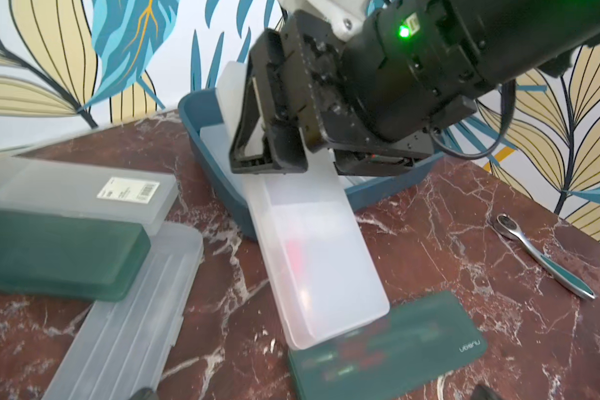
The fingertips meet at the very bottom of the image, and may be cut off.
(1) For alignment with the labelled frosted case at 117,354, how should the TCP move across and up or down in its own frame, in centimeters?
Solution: 16.6 cm to the left, then 14.3 cm down
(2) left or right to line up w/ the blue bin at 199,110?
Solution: Left
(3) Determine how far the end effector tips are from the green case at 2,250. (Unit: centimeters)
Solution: 35.4 cm
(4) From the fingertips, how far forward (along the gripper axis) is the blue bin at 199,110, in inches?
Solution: 16.5 in
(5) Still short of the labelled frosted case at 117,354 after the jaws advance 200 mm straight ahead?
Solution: No
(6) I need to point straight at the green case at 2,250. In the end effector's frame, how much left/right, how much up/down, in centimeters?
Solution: 28.5 cm to the left, then 8.0 cm down
